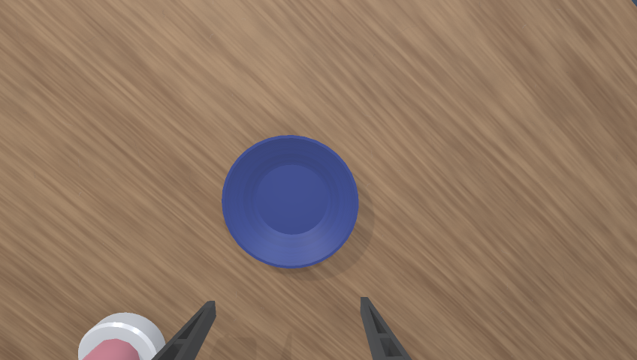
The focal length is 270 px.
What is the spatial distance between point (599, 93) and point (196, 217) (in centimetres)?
45.2

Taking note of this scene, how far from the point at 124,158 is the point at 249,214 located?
0.484 feet

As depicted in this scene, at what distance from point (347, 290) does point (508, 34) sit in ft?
1.056

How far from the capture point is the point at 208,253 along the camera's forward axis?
302mm

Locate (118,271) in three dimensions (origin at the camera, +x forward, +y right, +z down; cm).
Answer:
(30.5, -23.0, 10.5)

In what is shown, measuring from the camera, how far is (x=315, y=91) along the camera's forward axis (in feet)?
0.909

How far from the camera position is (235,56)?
272 millimetres

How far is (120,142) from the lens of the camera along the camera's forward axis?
284mm

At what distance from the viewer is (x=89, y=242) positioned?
300 mm

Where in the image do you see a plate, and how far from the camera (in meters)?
[290, 202], 0.290 meters

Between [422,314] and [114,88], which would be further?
[422,314]

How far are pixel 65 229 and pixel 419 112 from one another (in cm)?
41.0

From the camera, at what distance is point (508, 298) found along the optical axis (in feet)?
1.023

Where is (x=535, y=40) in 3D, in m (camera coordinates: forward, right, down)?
(0.271, 0.222, -0.142)

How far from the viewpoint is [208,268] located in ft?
1.000

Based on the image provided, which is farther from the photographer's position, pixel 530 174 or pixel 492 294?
pixel 492 294

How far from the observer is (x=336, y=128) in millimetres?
283
